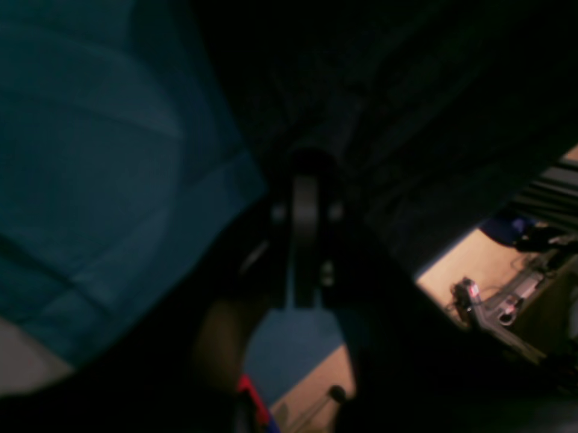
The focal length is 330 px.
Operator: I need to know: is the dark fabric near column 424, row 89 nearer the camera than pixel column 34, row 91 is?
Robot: no
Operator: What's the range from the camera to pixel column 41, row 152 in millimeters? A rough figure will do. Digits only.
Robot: 139
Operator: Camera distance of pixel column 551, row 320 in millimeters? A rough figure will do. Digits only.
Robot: 2190
